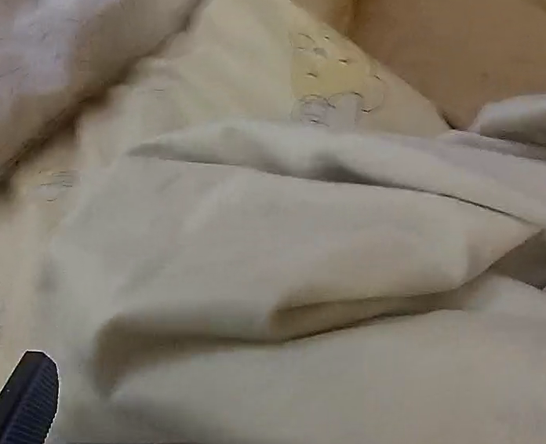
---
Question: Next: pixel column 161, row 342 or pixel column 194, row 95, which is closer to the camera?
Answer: pixel column 161, row 342

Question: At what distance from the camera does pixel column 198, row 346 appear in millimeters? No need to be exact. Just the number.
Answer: 103

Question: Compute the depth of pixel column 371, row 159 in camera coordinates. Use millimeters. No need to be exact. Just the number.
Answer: 121

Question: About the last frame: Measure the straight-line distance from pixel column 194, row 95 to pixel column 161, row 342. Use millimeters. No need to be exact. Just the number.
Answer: 177

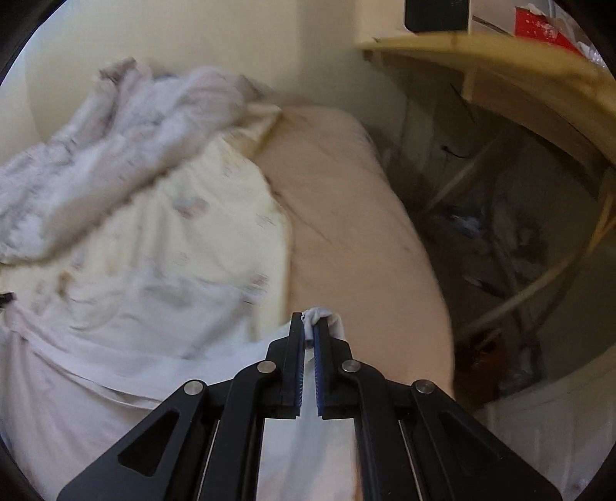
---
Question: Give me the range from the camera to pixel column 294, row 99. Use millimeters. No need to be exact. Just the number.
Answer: 642

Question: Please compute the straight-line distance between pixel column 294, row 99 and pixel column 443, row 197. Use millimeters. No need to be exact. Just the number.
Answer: 593

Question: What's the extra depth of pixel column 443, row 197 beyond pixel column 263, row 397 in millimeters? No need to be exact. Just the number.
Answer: 635

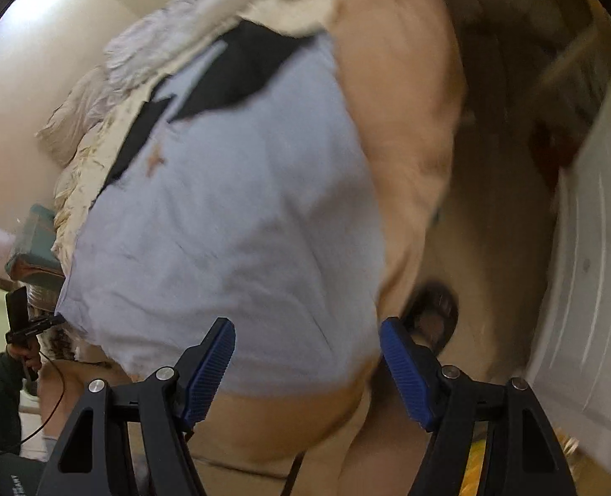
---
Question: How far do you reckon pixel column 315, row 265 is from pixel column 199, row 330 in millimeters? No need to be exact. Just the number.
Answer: 105

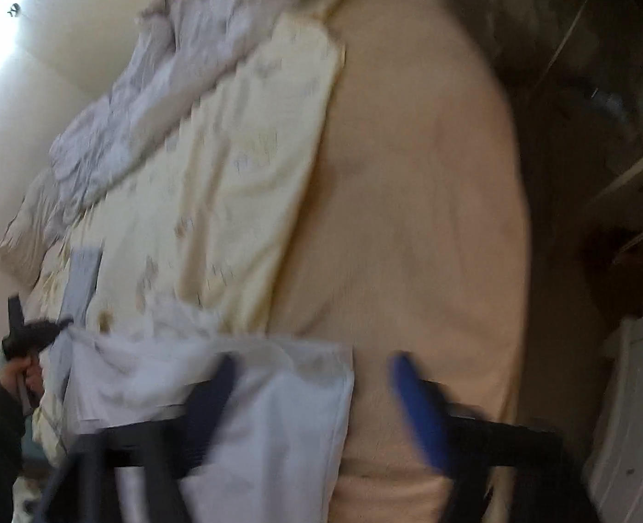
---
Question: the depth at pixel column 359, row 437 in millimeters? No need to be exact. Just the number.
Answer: 132

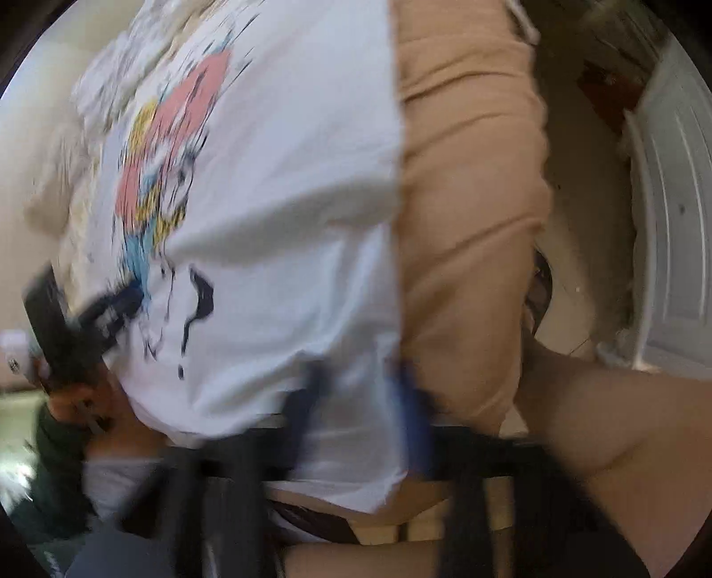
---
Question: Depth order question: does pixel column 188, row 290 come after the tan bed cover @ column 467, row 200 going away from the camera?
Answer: yes

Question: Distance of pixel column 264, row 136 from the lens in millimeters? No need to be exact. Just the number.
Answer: 126

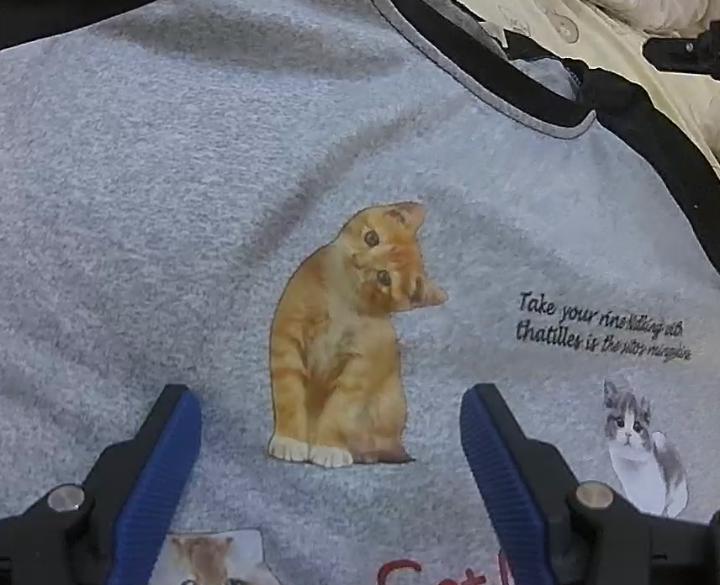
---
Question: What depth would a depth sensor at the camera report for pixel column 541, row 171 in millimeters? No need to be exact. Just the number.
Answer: 202

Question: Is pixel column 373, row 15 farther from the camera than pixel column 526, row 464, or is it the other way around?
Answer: pixel column 373, row 15

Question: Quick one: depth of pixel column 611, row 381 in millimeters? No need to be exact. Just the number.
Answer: 181

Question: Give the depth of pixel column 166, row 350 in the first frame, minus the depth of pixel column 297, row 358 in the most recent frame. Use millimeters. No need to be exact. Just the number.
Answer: -31

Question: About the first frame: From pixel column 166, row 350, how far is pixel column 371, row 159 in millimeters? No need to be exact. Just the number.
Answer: 68

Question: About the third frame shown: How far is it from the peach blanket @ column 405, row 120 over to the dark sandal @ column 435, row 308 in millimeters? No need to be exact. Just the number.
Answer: 425

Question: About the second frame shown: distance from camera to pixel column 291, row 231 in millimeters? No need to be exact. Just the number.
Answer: 248

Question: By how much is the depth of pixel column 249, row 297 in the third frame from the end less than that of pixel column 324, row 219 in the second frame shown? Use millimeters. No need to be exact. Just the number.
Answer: 64

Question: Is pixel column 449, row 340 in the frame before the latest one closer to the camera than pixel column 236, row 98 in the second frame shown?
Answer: yes

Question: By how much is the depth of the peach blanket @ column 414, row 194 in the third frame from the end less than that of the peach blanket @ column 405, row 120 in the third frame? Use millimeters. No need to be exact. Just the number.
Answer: 28

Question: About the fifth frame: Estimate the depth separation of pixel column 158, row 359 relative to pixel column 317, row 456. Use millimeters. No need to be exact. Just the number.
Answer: 71

